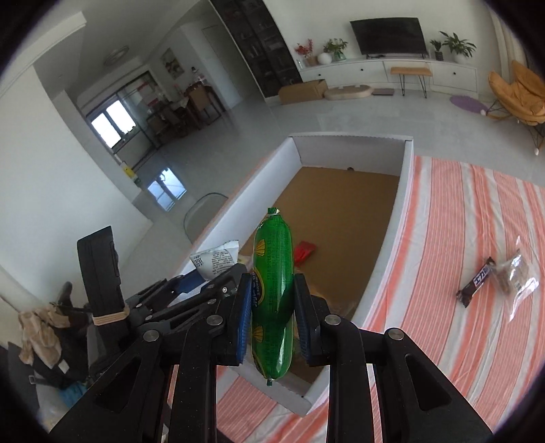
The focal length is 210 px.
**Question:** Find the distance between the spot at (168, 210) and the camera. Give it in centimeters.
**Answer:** Approx. 210.9 cm

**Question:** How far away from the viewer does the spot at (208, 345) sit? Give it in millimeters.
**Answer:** Approx. 62 mm

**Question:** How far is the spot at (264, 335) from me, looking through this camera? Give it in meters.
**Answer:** Approx. 0.100 m

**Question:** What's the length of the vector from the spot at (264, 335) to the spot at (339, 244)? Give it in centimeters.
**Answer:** Approx. 28.4 cm

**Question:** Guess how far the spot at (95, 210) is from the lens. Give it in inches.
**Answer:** Approx. 54.9 in

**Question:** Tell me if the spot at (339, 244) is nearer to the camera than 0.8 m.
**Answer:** Yes

